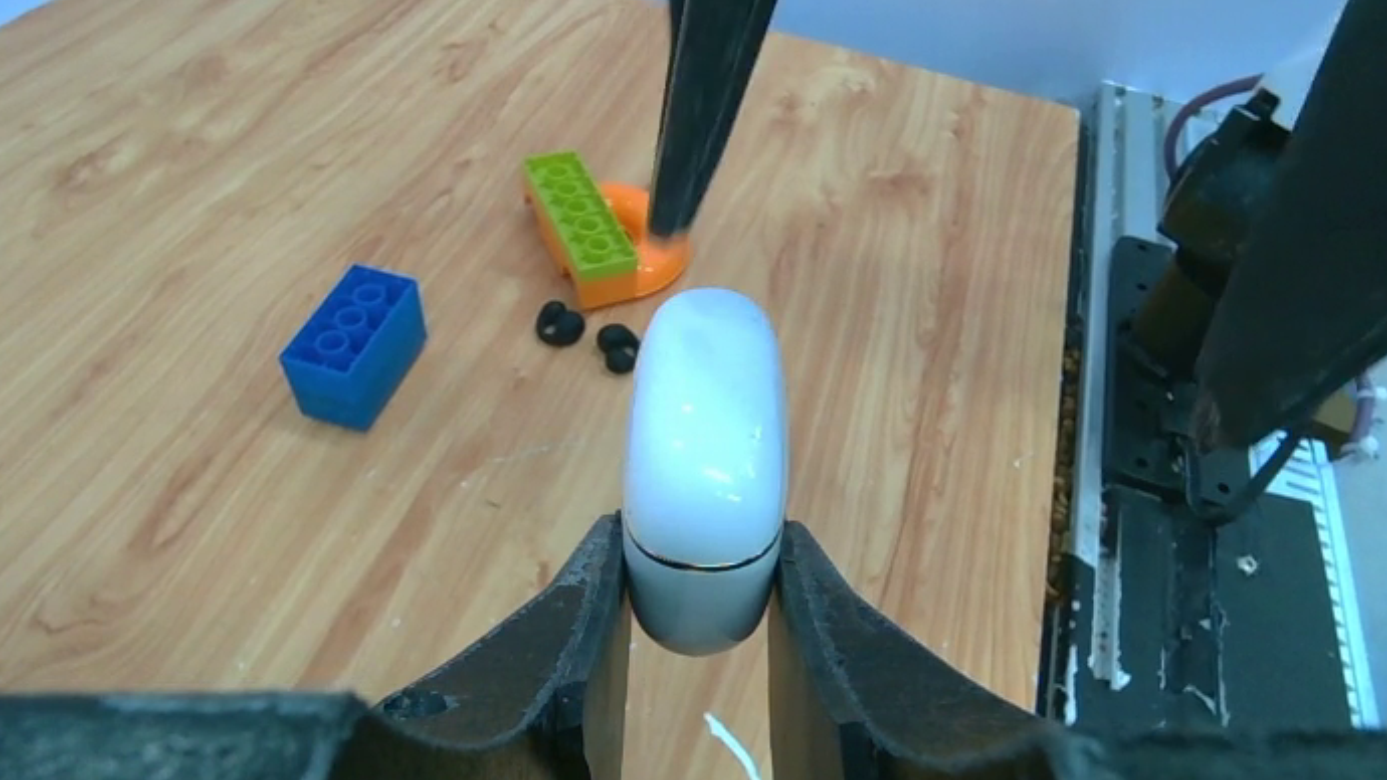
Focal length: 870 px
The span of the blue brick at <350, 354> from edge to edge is 0.05 m.
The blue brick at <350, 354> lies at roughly 0.37 m from the camera.
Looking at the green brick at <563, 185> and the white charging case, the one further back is the green brick.
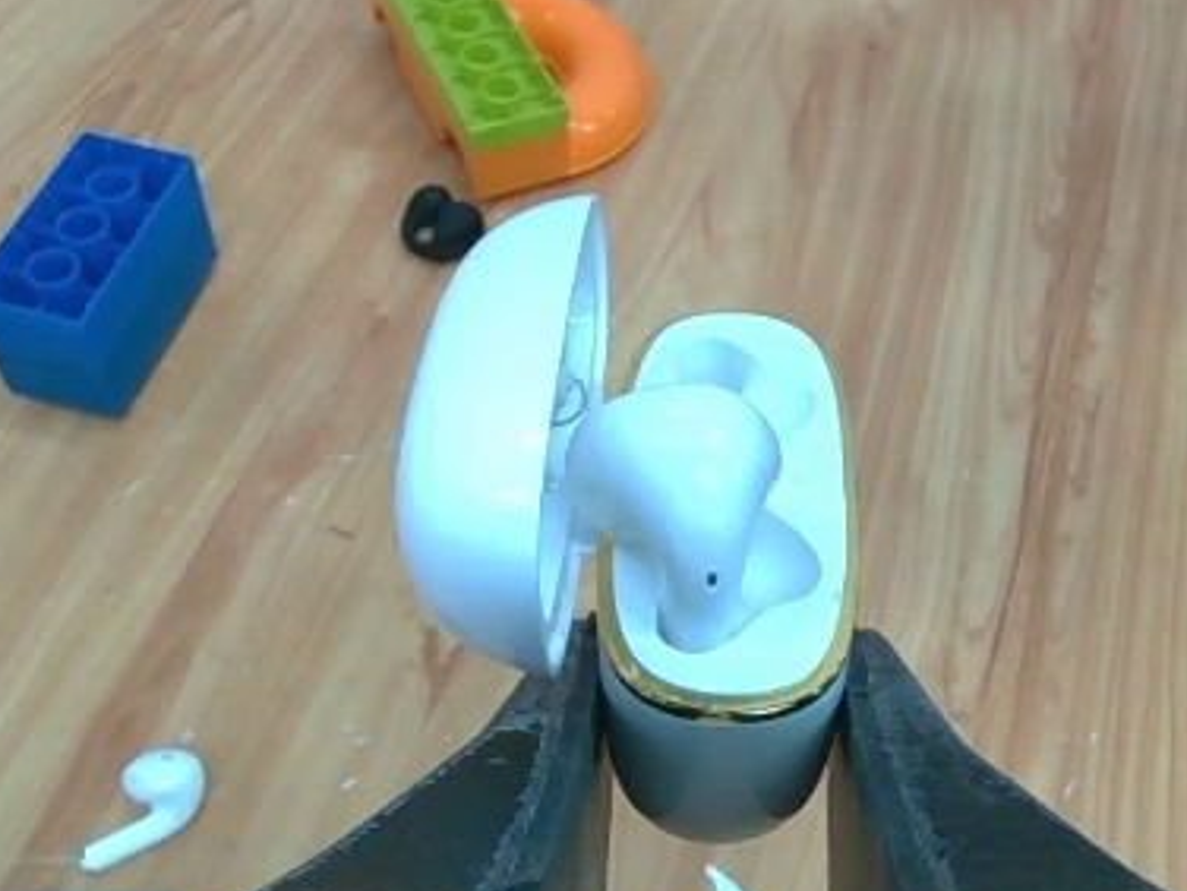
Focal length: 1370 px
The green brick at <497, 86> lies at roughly 0.42 m from the camera.
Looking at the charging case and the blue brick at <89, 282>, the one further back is the blue brick.
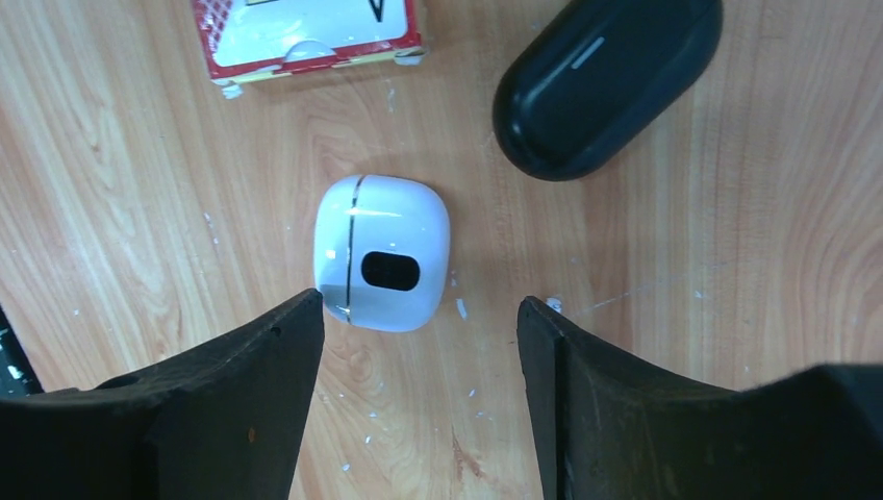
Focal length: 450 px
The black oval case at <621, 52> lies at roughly 0.11 m from the camera.
